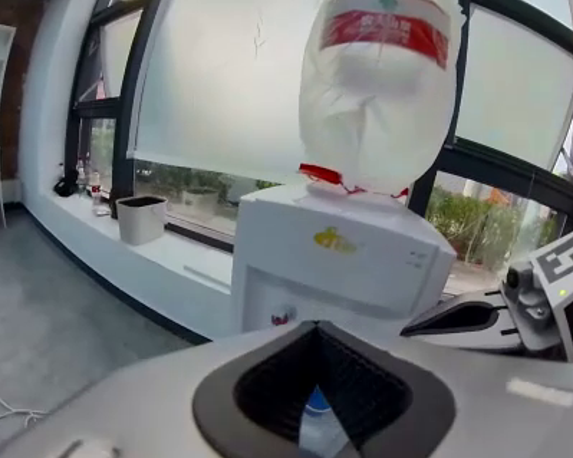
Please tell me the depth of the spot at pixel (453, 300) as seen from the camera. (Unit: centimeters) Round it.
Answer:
18
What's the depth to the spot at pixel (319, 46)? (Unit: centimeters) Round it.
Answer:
26
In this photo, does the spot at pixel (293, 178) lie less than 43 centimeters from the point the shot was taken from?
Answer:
no
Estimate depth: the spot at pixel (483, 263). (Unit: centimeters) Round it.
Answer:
82
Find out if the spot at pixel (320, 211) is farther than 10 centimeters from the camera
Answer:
yes
